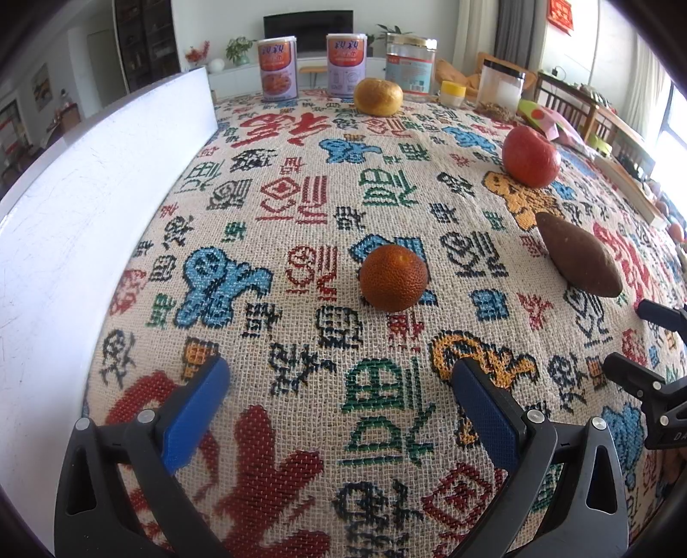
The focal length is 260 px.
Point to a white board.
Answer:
(86,206)

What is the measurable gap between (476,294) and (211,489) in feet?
0.527

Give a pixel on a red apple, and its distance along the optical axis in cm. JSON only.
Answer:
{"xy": [530, 158], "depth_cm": 17.8}

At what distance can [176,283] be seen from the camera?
0.136m

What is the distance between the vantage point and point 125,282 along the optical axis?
137 mm

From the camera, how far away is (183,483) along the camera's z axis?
0.074m

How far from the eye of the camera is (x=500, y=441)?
0.061 metres

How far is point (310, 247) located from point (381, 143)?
159mm

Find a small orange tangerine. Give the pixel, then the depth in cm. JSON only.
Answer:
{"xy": [393, 277], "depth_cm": 10.9}

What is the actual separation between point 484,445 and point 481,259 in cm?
11.1

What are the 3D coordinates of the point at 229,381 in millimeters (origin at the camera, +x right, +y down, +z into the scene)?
(-48, 42, 104)

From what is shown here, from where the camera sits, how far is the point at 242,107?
1.144 ft

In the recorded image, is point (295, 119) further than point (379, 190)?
Yes

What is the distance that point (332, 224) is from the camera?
16.4 centimetres

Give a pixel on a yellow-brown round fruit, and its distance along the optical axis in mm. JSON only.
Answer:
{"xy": [378, 95], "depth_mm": 263}

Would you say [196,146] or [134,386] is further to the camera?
[196,146]

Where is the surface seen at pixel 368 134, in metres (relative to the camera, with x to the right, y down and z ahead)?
(0.031, -0.160, 0.252)

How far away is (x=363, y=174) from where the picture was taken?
0.200 metres

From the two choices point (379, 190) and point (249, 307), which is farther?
point (379, 190)

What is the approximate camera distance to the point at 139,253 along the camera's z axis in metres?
0.152

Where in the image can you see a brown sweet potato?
(577, 261)

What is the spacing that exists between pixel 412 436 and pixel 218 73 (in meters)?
2.998
